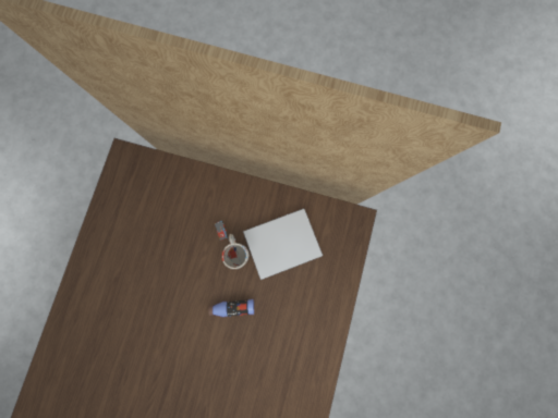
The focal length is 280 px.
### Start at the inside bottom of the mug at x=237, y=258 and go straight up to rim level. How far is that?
roughly 8.7 cm

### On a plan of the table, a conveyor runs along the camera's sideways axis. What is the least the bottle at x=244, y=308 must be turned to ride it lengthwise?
roughly 5°

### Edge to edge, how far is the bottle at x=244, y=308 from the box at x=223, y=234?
roughly 19.5 cm

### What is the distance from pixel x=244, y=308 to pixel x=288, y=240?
roughly 25.3 cm

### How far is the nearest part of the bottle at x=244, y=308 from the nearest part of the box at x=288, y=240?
roughly 6.7 cm

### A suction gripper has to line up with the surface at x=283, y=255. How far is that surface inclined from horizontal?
roughly 0°

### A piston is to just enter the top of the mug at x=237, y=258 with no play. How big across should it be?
roughly 6.8 cm

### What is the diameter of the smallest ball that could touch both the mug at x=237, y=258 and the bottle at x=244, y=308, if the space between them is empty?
roughly 10.7 cm

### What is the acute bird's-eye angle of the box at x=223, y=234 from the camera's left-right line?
roughly 71°

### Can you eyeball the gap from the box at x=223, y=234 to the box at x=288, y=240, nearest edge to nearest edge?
roughly 5.6 cm

